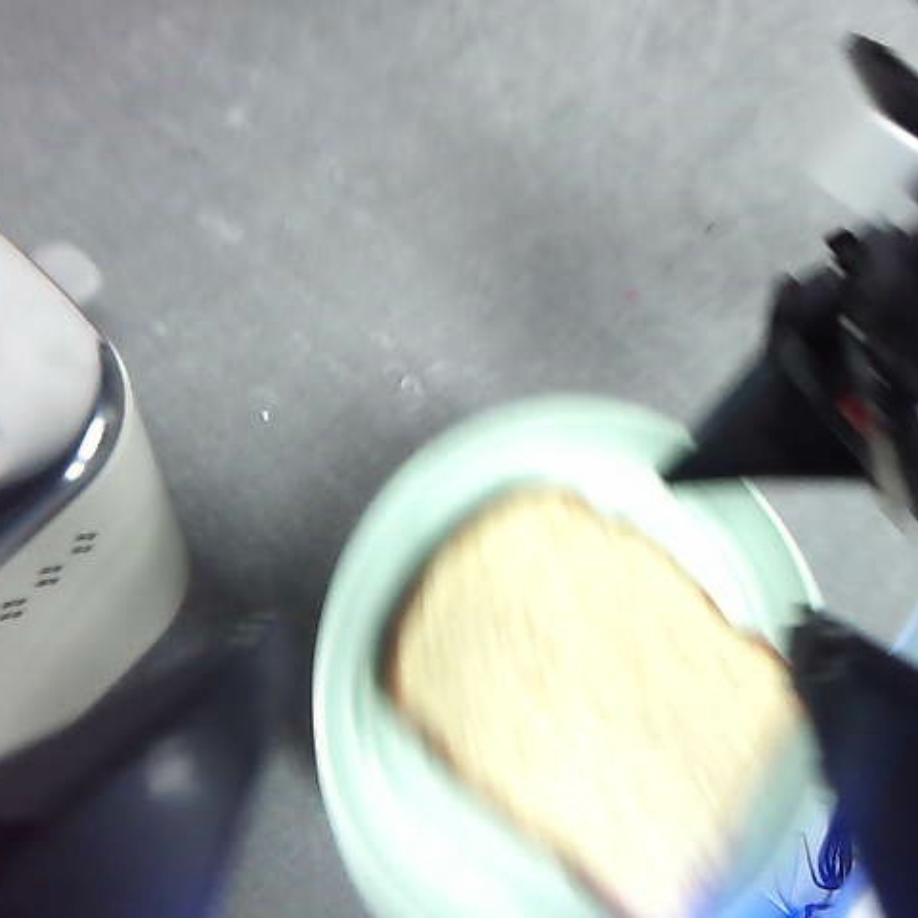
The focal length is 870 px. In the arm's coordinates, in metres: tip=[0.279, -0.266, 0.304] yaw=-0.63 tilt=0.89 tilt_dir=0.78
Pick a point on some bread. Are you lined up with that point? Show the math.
Bread: pixel (559, 660)
Spot straight below the gripper: (443, 792)
Gap right in the image: about 0.030 m
Gap up in the image: about 0.035 m
Image right, in the arm's axes = (cos(yaw), sin(yaw)) = (cos(-0.63), sin(-0.63)) = (0.808, -0.589)
Image up, in the arm's axes = (-sin(yaw), cos(yaw)) = (0.589, 0.808)
Move = gap right * image right + gap up * image up = 0.030 * (0.808, -0.589) + 0.035 * (0.589, 0.808) = (0.045, 0.011) m
Goal = tip + move = (0.279, -0.266) + (0.045, 0.011) = (0.324, -0.255) m
Distance to move = sqrt(0.045^2 + 0.011^2) = 0.046 m
Lined up (within 0.02 m)? 0.046 >= 0.02, so no
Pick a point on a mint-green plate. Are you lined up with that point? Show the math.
Mint-green plate: pixel (423, 846)
Spot straight below the gripper: (443, 792)
Gap right in the image: about -0.004 m
Gap up in the image: about -0.013 m
Image right, in the arm's axes = (cos(yaw), sin(yaw)) = (cos(-0.63), sin(-0.63)) = (0.808, -0.589)
Image up, in the arm's axes = (-sin(yaw), cos(yaw)) = (0.589, 0.808)
Move = gap right * image right + gap up * image up = -0.004 * (0.808, -0.589) + (-0.013) * (0.589, 0.808) = (-0.011, -0.008) m
Goal = tip + move = (0.279, -0.266) + (-0.011, -0.008) = (0.268, -0.274) m
Distance to move = sqrt((-0.011)^2 + (-0.008)^2) = 0.014 m
Lined up (within 0.02 m)? 0.014 < 0.02, so yes
